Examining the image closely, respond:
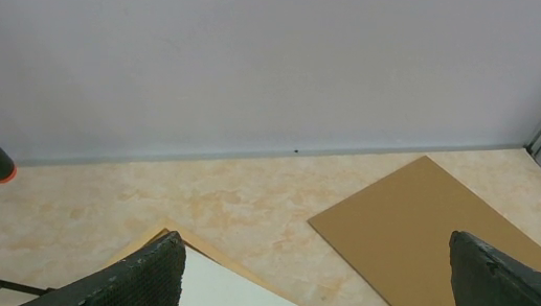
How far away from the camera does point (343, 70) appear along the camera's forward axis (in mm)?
700

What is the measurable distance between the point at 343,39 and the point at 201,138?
0.265m

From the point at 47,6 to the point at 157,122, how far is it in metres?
0.203

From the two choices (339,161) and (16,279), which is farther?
(339,161)

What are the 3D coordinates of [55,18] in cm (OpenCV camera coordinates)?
(-24.5, -15.4, 55.8)

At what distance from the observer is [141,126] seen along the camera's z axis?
2.249 feet

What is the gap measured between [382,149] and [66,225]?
1.735ft

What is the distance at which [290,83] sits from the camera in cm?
69.4

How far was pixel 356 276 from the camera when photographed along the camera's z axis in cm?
59.5

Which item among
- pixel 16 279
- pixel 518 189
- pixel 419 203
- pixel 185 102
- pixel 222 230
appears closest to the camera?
pixel 16 279

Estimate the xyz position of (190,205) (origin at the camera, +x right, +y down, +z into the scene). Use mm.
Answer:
(-110, 74, 644)

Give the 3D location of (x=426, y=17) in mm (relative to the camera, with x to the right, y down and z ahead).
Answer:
(234, -203, 669)

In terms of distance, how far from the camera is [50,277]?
1.738 ft

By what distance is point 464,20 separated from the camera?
27.09 inches

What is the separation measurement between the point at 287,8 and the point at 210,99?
171 millimetres

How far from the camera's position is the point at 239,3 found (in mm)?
592

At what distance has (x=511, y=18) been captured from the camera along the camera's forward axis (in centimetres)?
70.5

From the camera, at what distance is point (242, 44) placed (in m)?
0.633

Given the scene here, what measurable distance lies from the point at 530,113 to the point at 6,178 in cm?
89.6

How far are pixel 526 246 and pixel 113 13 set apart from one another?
692mm

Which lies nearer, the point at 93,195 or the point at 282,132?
the point at 93,195

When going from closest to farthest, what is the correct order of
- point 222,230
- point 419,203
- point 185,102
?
point 222,230, point 185,102, point 419,203
